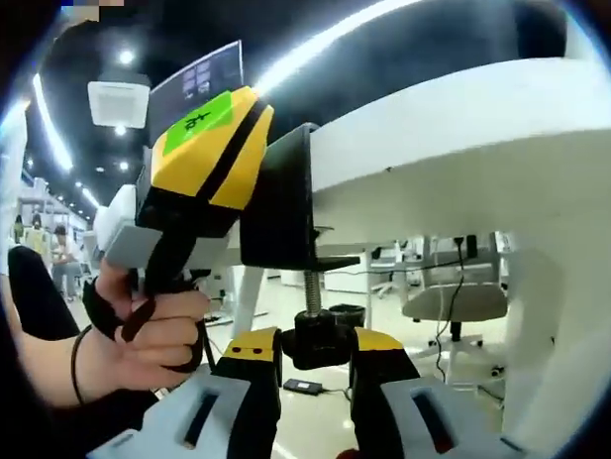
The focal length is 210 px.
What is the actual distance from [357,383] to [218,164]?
0.096 m

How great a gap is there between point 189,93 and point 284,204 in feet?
3.377

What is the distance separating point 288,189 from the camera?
0.253 feet

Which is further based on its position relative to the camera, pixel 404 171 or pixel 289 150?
pixel 289 150

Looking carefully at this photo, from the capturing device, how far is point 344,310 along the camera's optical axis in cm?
132.8

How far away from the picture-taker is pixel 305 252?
7.0 centimetres

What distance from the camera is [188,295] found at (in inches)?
4.55

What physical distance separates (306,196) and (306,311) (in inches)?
2.24

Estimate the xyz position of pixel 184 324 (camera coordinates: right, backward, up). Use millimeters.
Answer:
(-77, -106, -59)

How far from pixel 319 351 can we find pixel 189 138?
103 millimetres

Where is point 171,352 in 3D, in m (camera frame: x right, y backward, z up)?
(-0.087, -0.097, -0.078)

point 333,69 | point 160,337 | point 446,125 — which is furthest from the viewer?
point 333,69

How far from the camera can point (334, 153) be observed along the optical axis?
0.218 ft

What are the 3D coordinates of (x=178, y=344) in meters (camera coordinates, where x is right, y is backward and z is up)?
(-0.082, -0.101, -0.073)

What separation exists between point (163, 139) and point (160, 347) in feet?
0.393

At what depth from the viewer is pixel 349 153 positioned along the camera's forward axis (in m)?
0.062

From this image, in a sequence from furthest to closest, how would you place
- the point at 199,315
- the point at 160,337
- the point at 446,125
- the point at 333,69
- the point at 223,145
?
1. the point at 333,69
2. the point at 199,315
3. the point at 160,337
4. the point at 223,145
5. the point at 446,125

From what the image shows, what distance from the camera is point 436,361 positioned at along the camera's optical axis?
0.811m

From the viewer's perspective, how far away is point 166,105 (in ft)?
2.429

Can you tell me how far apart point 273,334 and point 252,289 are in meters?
0.511

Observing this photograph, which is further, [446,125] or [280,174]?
[280,174]

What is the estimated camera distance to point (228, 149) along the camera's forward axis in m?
0.069
